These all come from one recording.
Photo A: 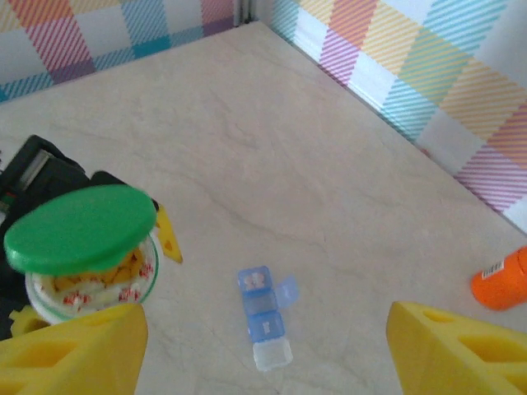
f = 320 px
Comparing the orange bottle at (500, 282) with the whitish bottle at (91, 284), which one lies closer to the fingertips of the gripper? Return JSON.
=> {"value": "whitish bottle"}
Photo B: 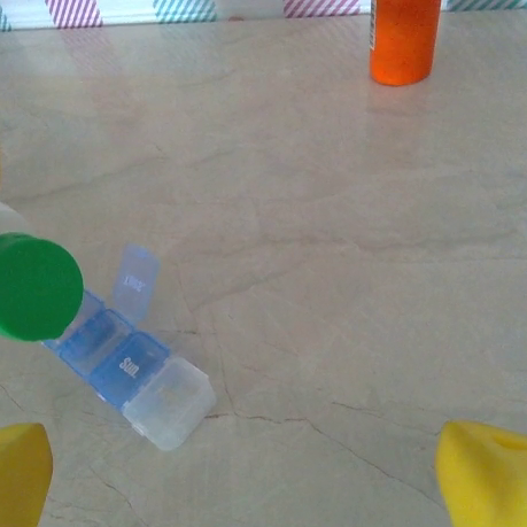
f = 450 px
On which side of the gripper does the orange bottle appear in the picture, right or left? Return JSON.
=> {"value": "right"}
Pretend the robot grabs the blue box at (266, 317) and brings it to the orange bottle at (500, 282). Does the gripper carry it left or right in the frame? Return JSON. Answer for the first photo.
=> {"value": "right"}
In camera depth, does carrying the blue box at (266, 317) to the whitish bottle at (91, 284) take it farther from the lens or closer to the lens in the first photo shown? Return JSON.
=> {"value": "closer"}
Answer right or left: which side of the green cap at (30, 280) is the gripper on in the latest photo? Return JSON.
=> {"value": "right"}
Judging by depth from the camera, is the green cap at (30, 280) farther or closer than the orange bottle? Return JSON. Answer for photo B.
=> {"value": "closer"}
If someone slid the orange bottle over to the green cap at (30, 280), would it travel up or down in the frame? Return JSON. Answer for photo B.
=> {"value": "down"}
